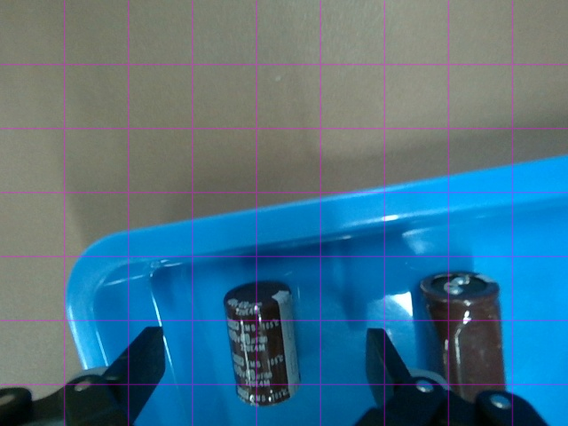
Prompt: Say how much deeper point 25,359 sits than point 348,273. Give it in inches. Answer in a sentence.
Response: Behind point 348,273, at a greater camera distance, sits point 25,359, by 1.3 inches.

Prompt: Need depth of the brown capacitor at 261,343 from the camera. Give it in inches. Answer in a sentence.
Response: The range from the camera to the brown capacitor at 261,343 is 5.5 inches.

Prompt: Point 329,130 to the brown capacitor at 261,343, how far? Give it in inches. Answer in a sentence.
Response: As the crow flies, point 329,130 to the brown capacitor at 261,343 is 3.8 inches.

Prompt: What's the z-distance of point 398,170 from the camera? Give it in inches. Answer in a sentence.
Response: From the lens, point 398,170 is about 6.0 inches away.

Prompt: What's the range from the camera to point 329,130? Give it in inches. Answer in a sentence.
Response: The depth at point 329,130 is 6.0 inches.

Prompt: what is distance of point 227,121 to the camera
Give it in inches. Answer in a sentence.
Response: The distance from the camera to point 227,121 is 6.1 inches.

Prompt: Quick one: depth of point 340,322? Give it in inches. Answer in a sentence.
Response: Looking through the camera, point 340,322 is about 6.5 inches away.

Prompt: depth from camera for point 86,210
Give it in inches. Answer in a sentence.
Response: The camera's distance to point 86,210 comes out to 6.8 inches.

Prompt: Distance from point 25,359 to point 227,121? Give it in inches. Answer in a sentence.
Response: Taking depth into account, point 227,121 and point 25,359 are 7.0 inches apart.

